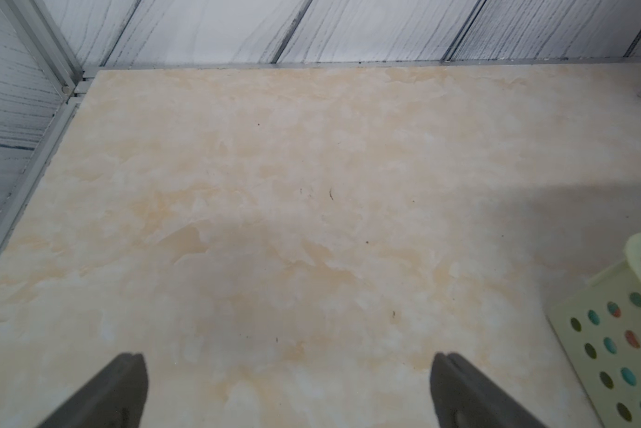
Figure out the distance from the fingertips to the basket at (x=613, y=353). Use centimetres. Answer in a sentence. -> The distance from the fingertips to the basket at (x=613, y=353) is 21.4 cm.
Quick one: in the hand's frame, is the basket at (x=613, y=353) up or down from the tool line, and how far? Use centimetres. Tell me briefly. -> The gripper should go 7.4 cm down.
